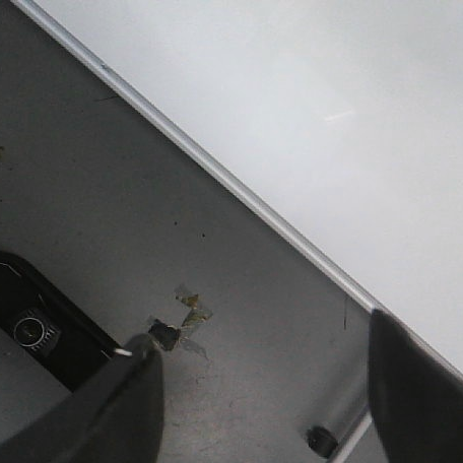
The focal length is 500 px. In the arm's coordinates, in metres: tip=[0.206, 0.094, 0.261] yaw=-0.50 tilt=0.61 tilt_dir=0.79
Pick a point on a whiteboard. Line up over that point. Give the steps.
Whiteboard: at (394, 121)
Spot straight below the gripper: (181, 352)
Error right in the picture ≈ 0.128 m
Error up in the picture ≈ 0.156 m
Picture right, in the arm's axes = (cos(yaw), sin(yaw)) = (cos(-0.50), sin(-0.50)) = (0.878, -0.479)
Picture up, in the arm's axes = (-sin(yaw), cos(yaw)) = (0.479, 0.878)
Move = error right * picture right + error up * picture up = 0.128 * (0.878, -0.479) + 0.156 * (0.479, 0.878) = (0.187, 0.076) m
Target = tip + move = (0.206, 0.094) + (0.187, 0.076) = (0.393, 0.170) m
Length of the move = sqrt(0.187^2 + 0.076^2) = 0.202 m
Lined up to begin with (within 0.02 m)? 0.202 >= 0.02, so no
